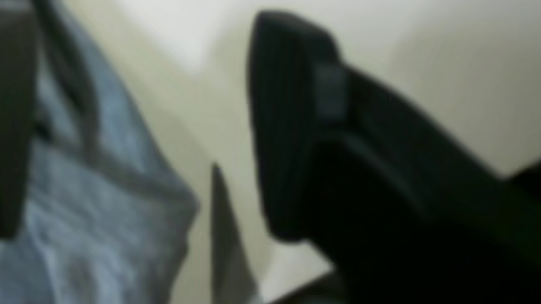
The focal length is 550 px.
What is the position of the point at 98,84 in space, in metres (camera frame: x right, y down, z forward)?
(-0.047, -0.018, 0.145)

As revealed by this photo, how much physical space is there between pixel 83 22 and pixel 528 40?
151 mm

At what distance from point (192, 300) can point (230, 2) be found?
9.9 cm

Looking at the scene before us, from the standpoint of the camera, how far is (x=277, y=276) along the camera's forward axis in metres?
0.195

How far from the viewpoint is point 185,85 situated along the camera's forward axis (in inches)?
6.89

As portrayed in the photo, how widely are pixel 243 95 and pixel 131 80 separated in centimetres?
3.7

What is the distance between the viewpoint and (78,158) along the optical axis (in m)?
0.145

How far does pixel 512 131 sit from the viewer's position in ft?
0.696

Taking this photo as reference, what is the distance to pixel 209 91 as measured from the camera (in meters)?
0.178

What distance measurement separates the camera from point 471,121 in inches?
8.16

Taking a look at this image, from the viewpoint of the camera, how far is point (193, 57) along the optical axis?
0.571ft

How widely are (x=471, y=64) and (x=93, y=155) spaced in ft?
0.434

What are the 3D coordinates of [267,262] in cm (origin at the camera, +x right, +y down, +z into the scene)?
(-0.3, 3.6, 19.3)

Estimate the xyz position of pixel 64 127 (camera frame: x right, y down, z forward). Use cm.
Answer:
(-5.6, -0.6, 14.2)

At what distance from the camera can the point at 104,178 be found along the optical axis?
0.482 feet

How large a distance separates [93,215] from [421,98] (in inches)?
4.60

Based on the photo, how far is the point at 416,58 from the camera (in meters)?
0.197

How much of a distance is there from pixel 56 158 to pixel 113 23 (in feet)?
0.159
